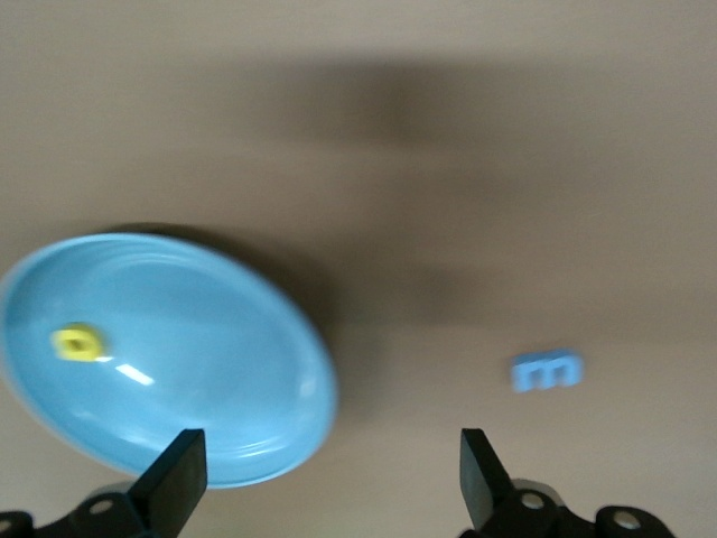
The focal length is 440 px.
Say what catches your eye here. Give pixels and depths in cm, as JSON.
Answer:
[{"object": "blue plate", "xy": [224, 381], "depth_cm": 28.0}]

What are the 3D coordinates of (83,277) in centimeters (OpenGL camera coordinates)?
(-15.8, -0.2, -24.4)

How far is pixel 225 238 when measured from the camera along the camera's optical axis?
23.4 centimetres

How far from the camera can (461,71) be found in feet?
0.608

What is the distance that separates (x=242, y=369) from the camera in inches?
10.77

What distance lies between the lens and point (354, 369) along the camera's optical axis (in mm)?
276

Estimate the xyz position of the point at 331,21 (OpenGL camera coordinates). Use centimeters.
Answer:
(-1.3, 10.5, -17.9)

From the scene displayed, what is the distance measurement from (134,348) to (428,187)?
205 mm

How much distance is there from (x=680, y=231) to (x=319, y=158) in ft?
0.600

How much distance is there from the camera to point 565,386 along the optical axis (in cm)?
27.1

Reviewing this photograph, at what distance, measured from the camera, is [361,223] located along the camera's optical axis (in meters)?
0.225

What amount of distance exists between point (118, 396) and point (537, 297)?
0.903ft

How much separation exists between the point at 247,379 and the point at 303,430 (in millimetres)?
49

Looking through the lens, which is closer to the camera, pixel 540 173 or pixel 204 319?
pixel 540 173

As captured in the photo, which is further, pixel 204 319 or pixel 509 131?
pixel 204 319

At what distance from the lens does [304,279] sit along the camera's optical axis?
244mm

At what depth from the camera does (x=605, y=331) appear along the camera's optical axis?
0.815 feet

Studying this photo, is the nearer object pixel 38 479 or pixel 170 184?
pixel 170 184
